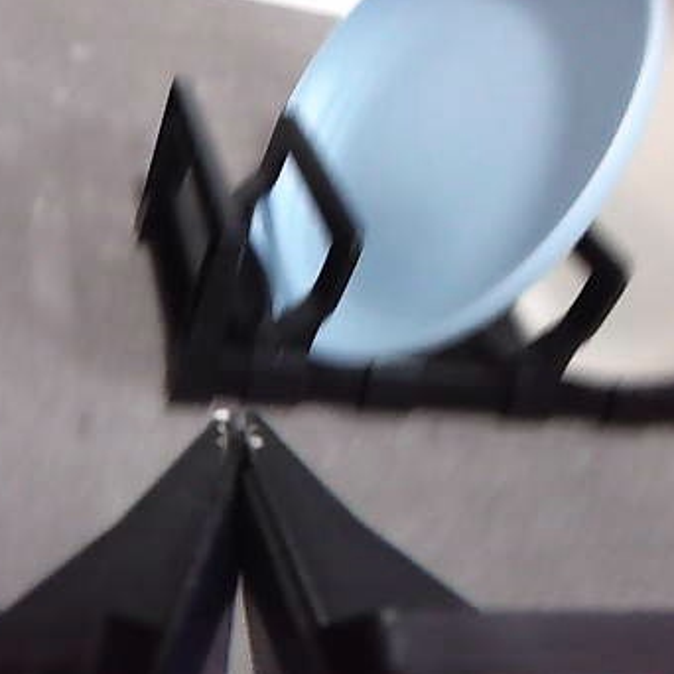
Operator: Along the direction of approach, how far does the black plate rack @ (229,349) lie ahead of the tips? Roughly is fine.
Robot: That'd be 19 centimetres.
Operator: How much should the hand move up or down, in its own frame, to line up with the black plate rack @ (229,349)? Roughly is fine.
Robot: You'd move 8 centimetres down.
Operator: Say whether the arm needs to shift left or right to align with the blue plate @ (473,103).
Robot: I'd say right.
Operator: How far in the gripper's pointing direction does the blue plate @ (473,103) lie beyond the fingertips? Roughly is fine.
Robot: Roughly 27 centimetres.
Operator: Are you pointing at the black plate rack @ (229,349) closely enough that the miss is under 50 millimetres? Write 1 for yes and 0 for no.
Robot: 0
